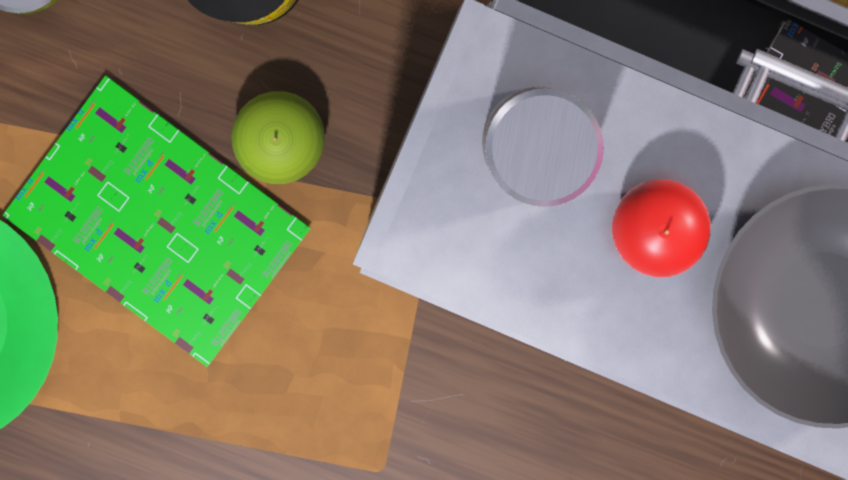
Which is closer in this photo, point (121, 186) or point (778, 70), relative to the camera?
point (778, 70)

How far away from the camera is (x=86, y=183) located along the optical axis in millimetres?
2096

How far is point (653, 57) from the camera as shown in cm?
192.1

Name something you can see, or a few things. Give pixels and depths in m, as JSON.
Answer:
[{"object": "can", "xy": [542, 146], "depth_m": 1.576}]

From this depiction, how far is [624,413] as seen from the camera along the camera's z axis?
212.0cm

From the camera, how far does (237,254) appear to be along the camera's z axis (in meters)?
2.101

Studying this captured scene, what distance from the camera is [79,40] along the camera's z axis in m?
2.098

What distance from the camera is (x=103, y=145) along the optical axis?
209.4cm

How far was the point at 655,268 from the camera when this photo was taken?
1642 mm

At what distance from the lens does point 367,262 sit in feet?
5.548

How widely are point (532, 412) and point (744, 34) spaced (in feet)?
1.289

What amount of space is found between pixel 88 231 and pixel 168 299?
0.087m

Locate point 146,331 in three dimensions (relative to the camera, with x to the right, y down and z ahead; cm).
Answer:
(-23.3, 7.7, 211.5)

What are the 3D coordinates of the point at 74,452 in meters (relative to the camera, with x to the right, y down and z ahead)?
(-0.294, 0.179, 2.123)

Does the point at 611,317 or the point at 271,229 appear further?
the point at 271,229

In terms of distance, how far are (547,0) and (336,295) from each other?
344 mm

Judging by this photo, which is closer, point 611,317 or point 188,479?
point 611,317

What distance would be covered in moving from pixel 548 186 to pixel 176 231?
0.594m
